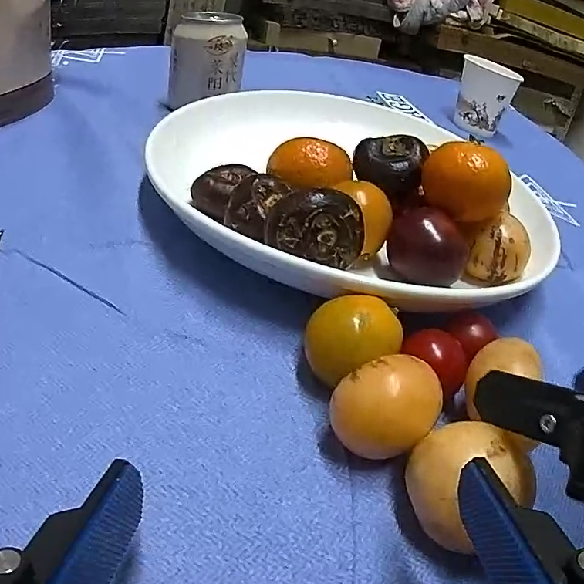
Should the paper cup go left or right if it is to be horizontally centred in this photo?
left
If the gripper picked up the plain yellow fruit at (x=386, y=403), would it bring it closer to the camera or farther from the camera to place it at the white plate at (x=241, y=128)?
farther
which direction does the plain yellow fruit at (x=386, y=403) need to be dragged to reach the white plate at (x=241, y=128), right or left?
left
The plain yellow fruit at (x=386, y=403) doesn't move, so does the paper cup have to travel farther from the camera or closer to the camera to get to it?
closer
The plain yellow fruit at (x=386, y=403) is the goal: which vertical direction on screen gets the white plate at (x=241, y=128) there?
down
